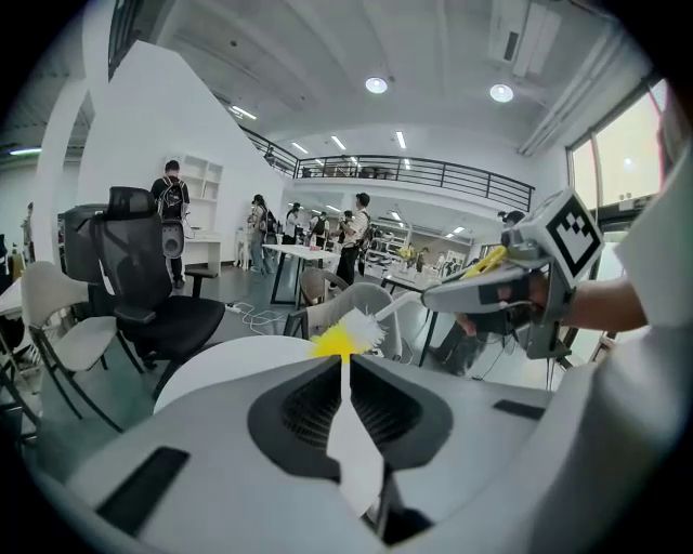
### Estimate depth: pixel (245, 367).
0.34 m

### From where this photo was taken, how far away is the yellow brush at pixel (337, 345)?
0.20 m

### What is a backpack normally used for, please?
Carrying personal belongings.

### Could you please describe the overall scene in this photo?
The photo shows a spacious indoor room with white walls, tables, chairs and several people standing in the background, beneath an upper level with a dark railing. In the foreground, a gripper holds something with yellow bristles, close to white bristles held by another device. A person's arm is visible on the right beside a black-and-white square marker.

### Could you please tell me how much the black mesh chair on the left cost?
I'm afraid the photo doesn't show what the chair cost.

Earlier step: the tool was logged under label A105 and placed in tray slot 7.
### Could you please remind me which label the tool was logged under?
The tool was logged under label A105.

